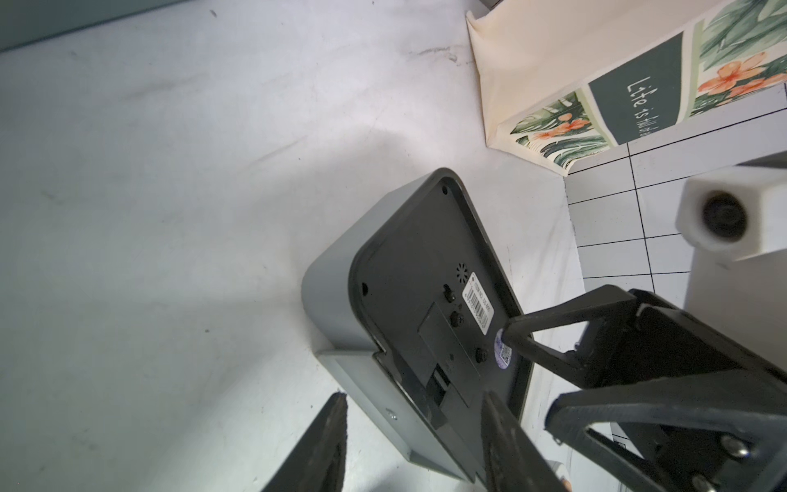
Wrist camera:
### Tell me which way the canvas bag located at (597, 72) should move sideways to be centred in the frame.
Left.

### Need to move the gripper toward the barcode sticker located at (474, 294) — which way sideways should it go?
Right.

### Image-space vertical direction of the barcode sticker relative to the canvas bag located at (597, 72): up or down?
Down.

